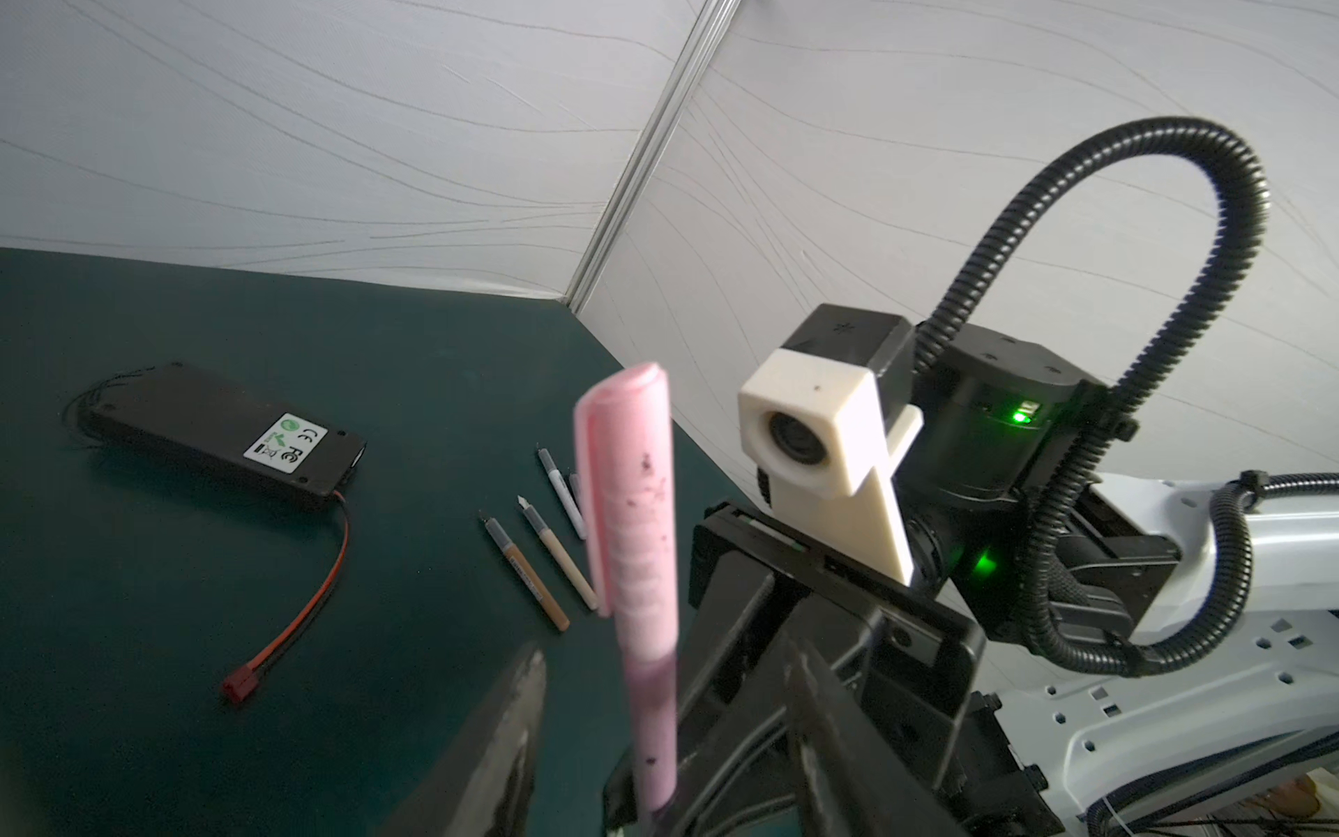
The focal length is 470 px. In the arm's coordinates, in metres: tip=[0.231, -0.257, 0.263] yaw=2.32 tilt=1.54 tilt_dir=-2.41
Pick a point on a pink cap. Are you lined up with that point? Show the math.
Pink cap: at (626, 492)
Where the gripper would land if lowered vertically: (657, 673)
Gap right in the picture ≈ -0.025 m
Gap up in the picture ≈ 0.004 m
Picture right, in the arm's axes = (cos(yaw), sin(yaw)) = (cos(2.32), sin(2.32)) = (-0.681, 0.732)
Picture up, in the arm's axes = (-sin(yaw), cos(yaw)) = (-0.732, -0.681)
Move = gap right × picture right + gap up × picture up = -0.025 × (-0.681, 0.732) + 0.004 × (-0.732, -0.681) = (0.014, -0.021) m
Goal = tip + move = (0.231, -0.257) + (0.014, -0.021) = (0.245, -0.278) m
Distance to move = √(0.014² + (-0.021)²) = 0.025 m
Lined up (within 0.02 m)? 0.025 ≥ 0.02, so no
